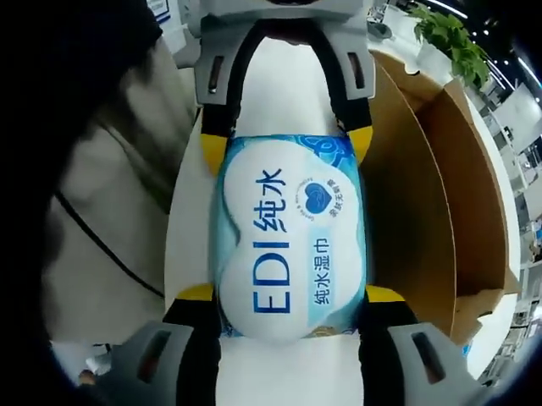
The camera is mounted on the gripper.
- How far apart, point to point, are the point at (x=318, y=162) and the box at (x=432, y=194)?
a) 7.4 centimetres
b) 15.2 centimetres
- a)
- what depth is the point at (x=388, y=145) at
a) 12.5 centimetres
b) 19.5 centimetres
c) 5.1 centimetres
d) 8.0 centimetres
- a)
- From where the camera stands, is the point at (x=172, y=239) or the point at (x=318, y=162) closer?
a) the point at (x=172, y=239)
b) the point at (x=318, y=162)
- b)
